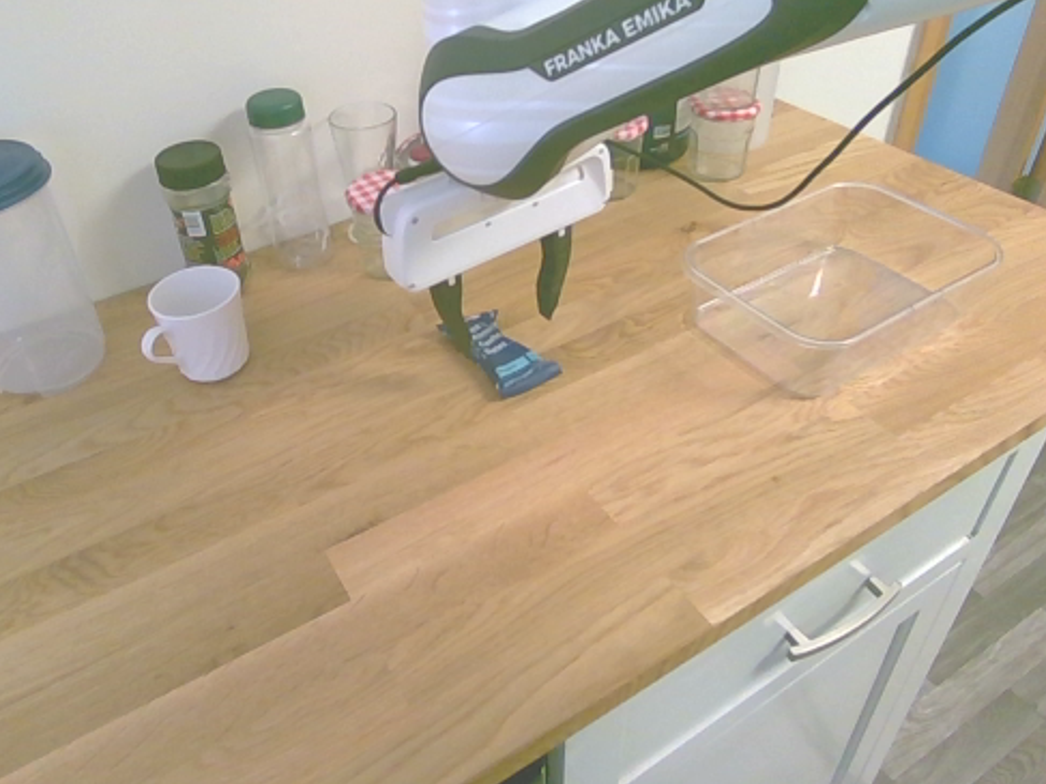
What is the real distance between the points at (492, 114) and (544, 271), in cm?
30.5
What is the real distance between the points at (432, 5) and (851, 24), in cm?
28.3
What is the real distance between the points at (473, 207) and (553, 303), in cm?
15.3
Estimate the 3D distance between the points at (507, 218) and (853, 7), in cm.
34.7
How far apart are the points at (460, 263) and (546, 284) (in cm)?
11.3
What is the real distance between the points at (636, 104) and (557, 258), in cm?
32.8
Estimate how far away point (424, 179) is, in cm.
62.2
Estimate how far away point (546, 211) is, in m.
0.681
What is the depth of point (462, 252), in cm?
65.8
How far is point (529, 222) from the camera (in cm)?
67.7
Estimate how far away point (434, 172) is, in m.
0.621
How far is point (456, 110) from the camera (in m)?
0.459
